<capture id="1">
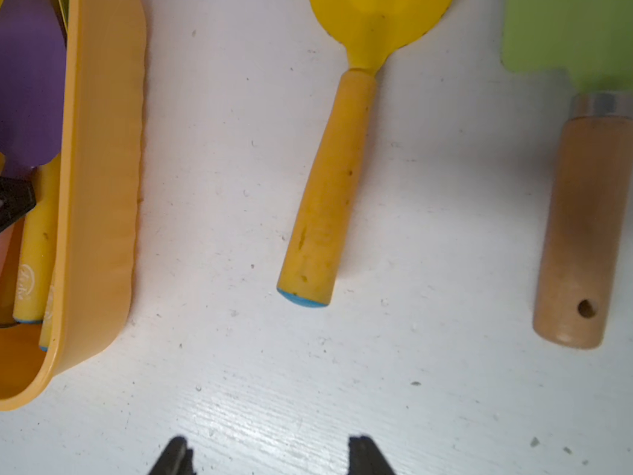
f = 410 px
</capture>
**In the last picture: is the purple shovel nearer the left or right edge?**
Left

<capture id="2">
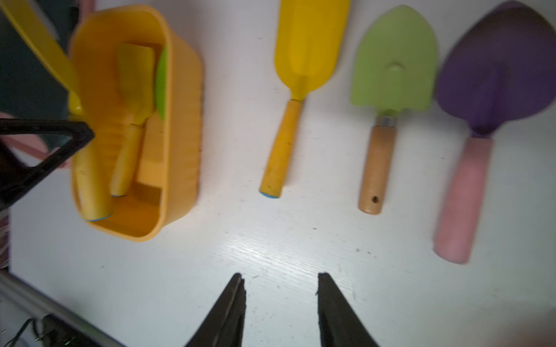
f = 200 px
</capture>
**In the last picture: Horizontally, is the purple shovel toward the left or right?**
Right

